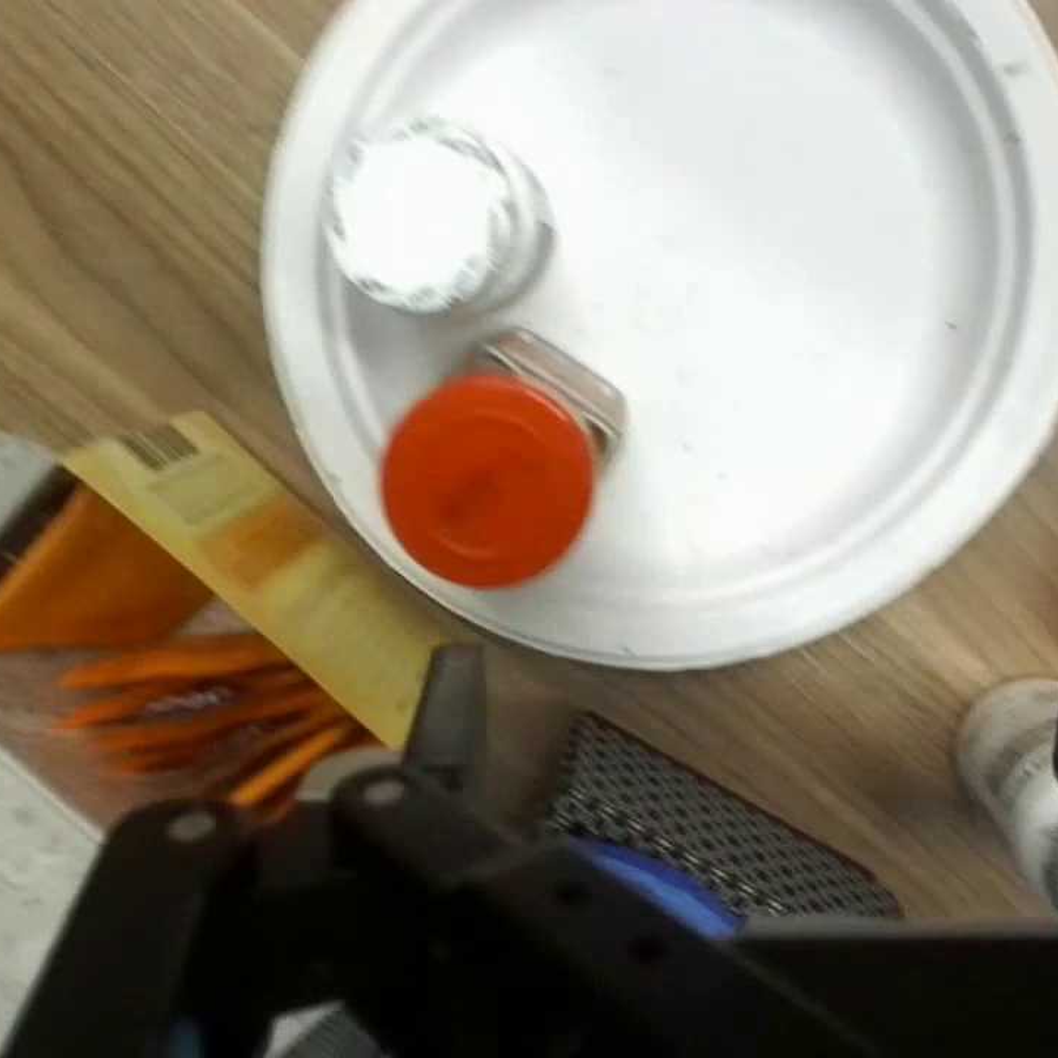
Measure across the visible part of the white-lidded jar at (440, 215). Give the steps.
Actual span: about 3.9 cm
Opposite edges: (406, 311), (471, 130)
Apparent span = sqrt((471 - 406)^2 + (311 - 130)^2) = 192 px
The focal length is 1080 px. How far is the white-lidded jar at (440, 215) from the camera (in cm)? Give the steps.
Depth = focal length * actual span / apparent span = 1080 * 3.9 / 192 = 21.9 cm
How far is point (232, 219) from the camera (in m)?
0.310
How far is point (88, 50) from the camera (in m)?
0.301
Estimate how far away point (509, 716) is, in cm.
34.0
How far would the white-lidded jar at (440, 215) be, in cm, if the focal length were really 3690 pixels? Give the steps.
Depth = focal length * actual span / apparent span = 3690 * 3.9 / 192 = 75.0 cm
